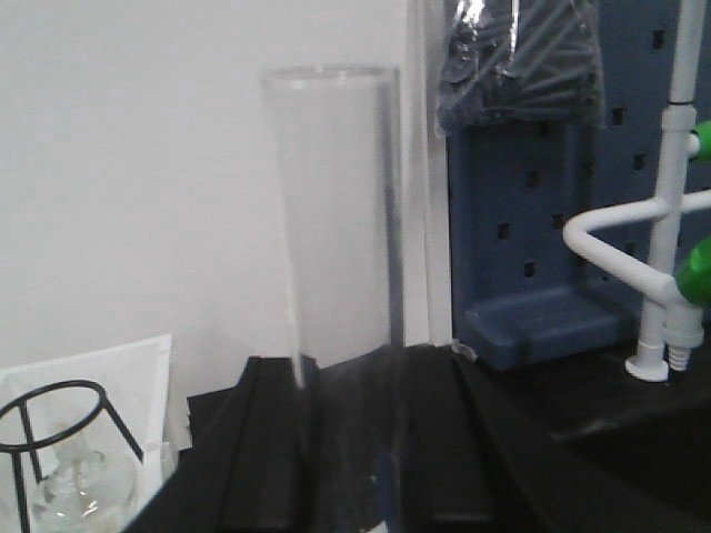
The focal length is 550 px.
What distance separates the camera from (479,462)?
3.21 inches

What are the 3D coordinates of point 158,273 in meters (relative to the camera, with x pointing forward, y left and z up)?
(0.586, 0.206, -0.026)

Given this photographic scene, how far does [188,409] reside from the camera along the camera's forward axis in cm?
61.2

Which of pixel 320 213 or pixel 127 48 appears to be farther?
pixel 127 48

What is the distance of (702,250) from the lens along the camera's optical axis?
1.075 feet

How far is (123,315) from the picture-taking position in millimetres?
591

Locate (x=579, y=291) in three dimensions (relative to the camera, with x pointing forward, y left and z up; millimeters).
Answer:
(678, -278, -51)

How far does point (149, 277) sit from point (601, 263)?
17.23 inches

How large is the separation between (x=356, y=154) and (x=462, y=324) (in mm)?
588

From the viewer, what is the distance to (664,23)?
60.4 cm

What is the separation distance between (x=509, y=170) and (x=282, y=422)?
569mm

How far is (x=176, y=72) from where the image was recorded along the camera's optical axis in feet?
1.74

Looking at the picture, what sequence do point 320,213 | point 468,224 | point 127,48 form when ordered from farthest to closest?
point 468,224 → point 127,48 → point 320,213

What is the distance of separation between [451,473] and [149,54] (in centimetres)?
53.2

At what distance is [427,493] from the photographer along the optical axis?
7.6cm

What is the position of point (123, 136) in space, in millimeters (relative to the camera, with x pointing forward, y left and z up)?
(536, 221, 110)

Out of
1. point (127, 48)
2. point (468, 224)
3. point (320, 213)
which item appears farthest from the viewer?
point (468, 224)

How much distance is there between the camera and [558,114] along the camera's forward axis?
546 mm

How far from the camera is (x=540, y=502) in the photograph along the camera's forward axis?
0.07 meters

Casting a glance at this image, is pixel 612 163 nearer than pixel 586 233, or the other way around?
pixel 586 233

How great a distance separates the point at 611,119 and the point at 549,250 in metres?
0.16

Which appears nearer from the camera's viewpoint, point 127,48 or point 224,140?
point 127,48

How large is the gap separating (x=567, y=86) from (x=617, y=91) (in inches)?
4.96
